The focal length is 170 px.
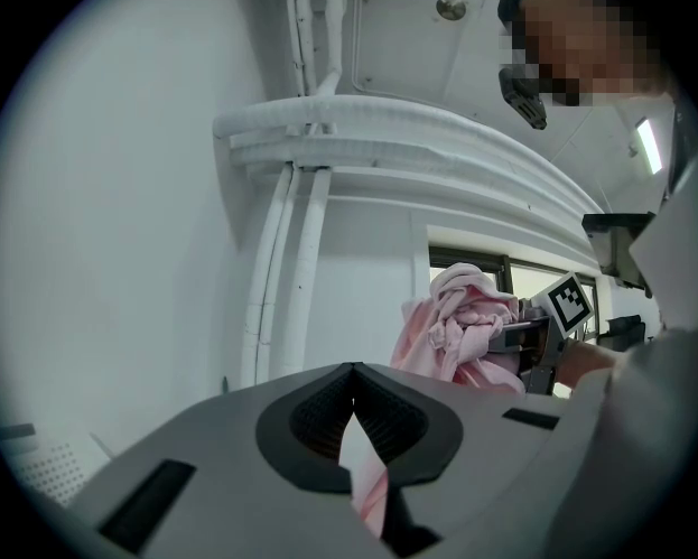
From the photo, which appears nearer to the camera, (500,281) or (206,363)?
(206,363)

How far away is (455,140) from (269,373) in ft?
4.628

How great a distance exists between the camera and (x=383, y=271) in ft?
2.993

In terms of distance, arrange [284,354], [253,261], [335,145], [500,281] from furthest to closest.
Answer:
1. [500,281]
2. [253,261]
3. [335,145]
4. [284,354]

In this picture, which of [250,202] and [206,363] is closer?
[206,363]

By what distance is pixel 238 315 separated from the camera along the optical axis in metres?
0.861

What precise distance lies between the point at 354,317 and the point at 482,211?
1.193 m

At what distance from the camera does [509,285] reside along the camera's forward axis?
1069 mm

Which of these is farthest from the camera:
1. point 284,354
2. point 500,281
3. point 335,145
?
point 500,281

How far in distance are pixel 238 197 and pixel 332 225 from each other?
0.605m

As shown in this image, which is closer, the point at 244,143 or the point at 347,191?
the point at 244,143

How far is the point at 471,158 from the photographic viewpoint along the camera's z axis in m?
0.674

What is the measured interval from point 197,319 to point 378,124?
127.5 cm

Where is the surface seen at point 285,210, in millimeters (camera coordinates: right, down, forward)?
(-303, -330, 745)

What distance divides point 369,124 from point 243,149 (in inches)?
26.55

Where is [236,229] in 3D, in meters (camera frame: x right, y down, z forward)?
(-0.679, -0.307, 0.901)

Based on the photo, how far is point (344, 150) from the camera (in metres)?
0.701

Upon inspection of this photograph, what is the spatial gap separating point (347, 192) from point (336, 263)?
499 mm

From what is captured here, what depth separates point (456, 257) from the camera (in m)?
1.180

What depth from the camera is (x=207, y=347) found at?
682 mm

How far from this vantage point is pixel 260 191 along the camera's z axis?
1.042m

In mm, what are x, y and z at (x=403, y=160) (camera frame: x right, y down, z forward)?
(270, -590, 718)

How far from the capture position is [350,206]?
1.007 meters
